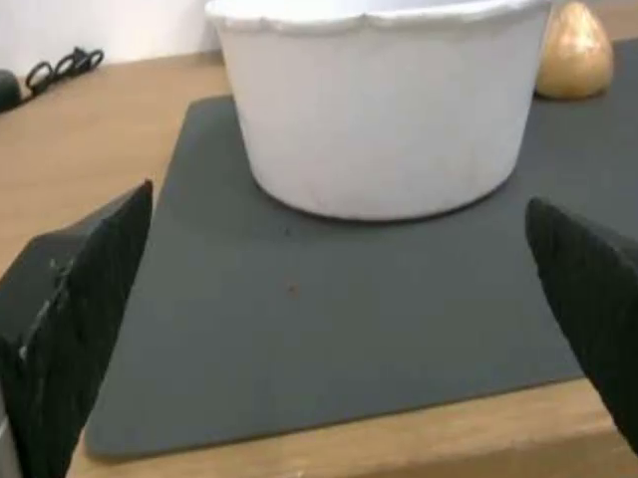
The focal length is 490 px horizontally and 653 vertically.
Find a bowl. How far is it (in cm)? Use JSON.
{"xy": [389, 92], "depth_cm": 25.6}
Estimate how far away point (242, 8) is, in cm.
37.9
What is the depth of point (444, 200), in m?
0.295
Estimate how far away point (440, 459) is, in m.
0.174
